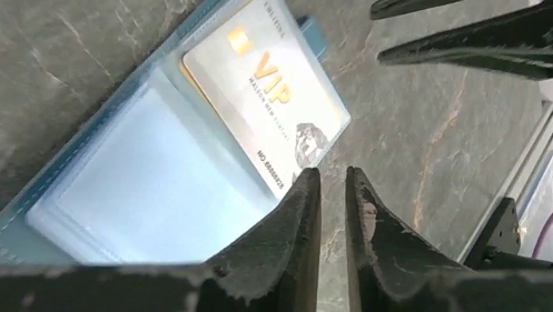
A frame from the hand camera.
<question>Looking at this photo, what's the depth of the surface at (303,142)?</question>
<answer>about 241 millimetres</answer>
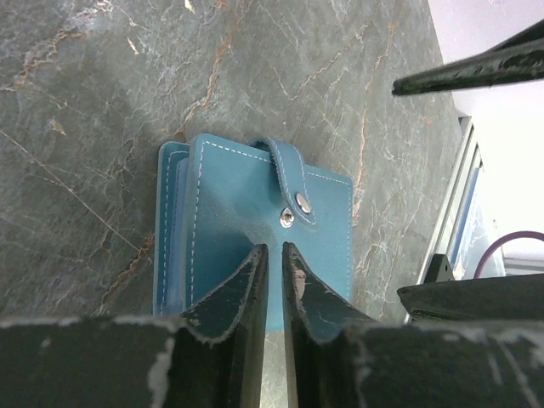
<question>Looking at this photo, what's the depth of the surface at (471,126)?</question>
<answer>about 446 millimetres</answer>
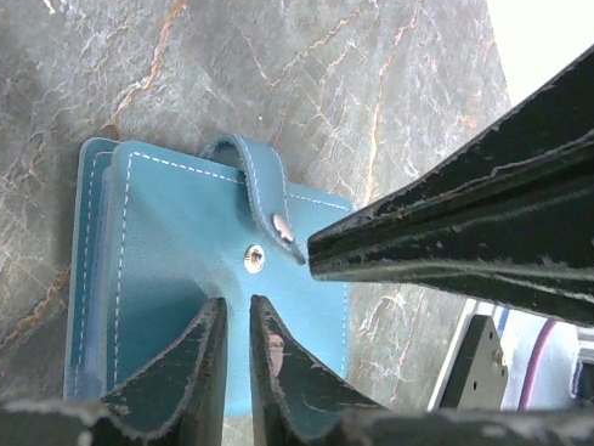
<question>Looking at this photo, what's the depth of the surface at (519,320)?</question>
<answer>about 435 millimetres</answer>
